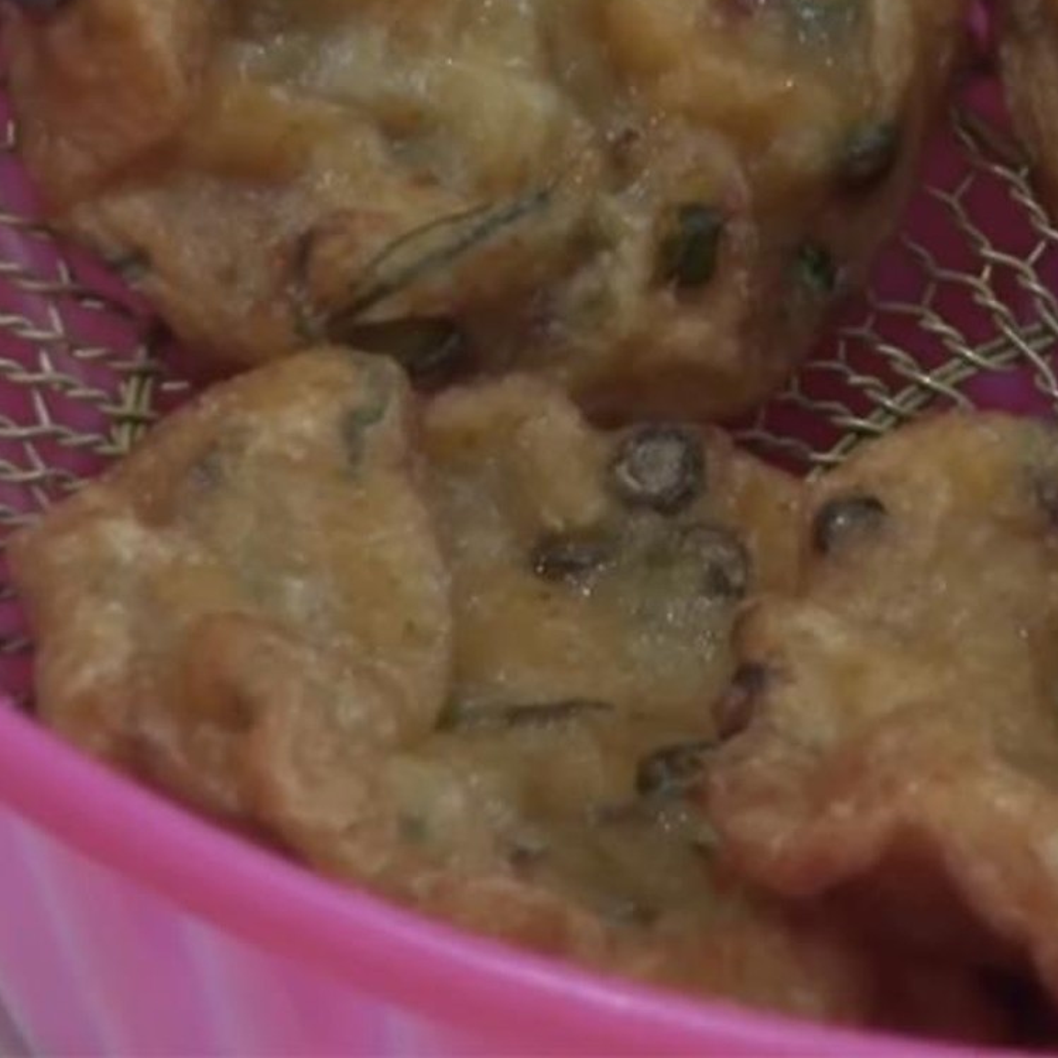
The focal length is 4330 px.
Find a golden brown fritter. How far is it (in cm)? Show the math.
Position in the image: (451, 663)
Opposite edges: (92, 488), (983, 1005)
Span in the image = sqrt((983 - 92)**2 + (1005 - 488)**2) = 1030 px
Physical span ~ 7.8 cm
Distance = focal length * physical span / span in the image = 4330 * 7.8 / 1030 = 32.8 cm
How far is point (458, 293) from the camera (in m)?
0.363
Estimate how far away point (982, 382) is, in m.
0.416
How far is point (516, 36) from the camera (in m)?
0.373
